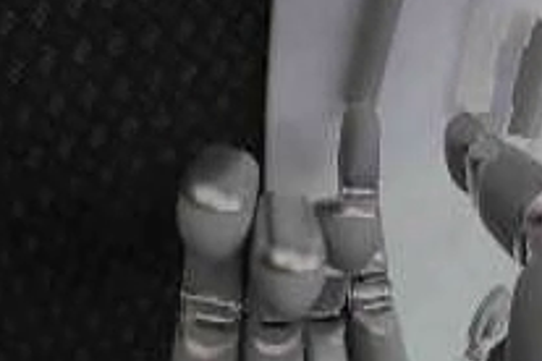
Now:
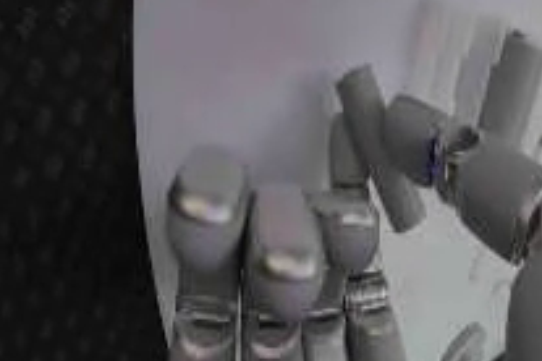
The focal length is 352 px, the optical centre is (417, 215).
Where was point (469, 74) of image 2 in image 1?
[502, 55]
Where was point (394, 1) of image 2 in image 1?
out of view
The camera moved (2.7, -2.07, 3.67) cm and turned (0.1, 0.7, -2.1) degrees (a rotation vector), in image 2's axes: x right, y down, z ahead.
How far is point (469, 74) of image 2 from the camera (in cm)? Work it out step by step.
In image 1: (502, 55)
Lens distortion: too large to triangulate
Depth by eye ≈ 17.3 cm
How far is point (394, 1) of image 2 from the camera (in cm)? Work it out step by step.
In image 1: out of view, so can't triangulate
Depth by eye ≈ 13.3 cm
